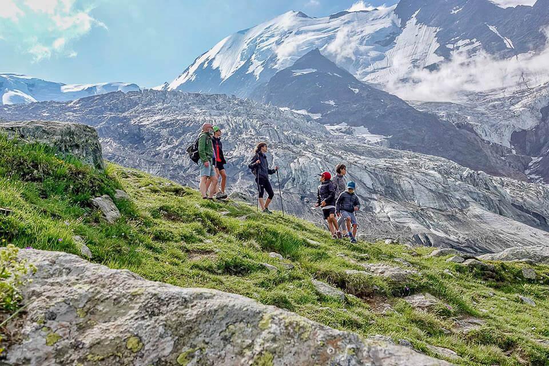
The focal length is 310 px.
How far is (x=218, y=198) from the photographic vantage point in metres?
15.1

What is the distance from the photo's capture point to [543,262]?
59.6 feet

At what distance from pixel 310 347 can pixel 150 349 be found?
1.08 m

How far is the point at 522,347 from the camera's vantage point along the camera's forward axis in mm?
6738

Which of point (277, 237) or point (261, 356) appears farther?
point (277, 237)

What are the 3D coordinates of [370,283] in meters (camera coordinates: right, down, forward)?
(2.65, 2.79, 8.48)

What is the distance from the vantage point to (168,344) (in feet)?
6.91

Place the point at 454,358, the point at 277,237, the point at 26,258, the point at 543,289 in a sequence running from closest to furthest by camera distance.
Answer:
the point at 26,258 → the point at 454,358 → the point at 277,237 → the point at 543,289

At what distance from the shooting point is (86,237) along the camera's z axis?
5.66m

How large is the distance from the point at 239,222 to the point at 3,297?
895 centimetres

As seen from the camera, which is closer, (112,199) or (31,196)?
(31,196)

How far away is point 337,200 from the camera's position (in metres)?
14.7

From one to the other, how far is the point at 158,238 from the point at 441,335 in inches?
277

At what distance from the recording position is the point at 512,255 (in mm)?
19219

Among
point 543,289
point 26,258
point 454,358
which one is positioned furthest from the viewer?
point 543,289

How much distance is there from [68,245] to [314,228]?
13353mm

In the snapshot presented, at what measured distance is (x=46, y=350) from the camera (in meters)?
1.96

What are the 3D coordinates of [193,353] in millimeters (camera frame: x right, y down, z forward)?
(-547, 1151, 2074)

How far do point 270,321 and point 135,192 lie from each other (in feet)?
37.5

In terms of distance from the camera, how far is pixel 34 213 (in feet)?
16.6

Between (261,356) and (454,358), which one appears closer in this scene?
(261,356)

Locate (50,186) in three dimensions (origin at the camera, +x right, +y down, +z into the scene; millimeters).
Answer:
(-5178, 73, 7074)

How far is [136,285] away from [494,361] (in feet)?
23.3
